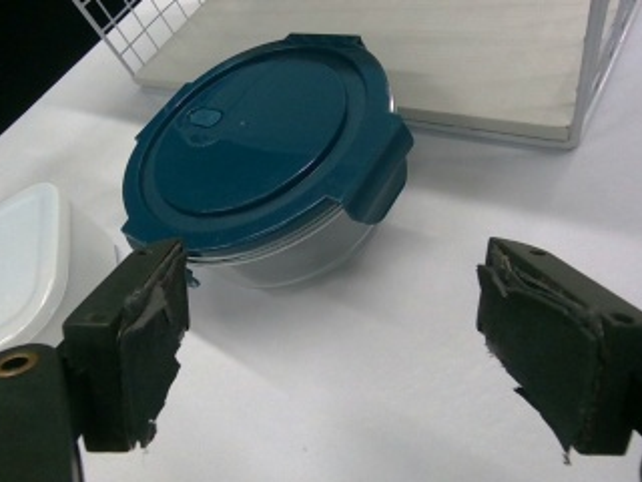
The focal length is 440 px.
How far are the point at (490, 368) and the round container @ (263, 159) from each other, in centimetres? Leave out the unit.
13.4
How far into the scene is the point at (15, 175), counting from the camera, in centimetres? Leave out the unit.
42.5
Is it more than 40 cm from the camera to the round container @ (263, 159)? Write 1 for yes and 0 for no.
0
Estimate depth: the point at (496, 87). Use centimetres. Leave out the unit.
25.2
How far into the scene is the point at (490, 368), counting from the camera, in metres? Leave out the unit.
0.187
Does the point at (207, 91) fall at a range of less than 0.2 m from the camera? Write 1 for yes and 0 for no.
0
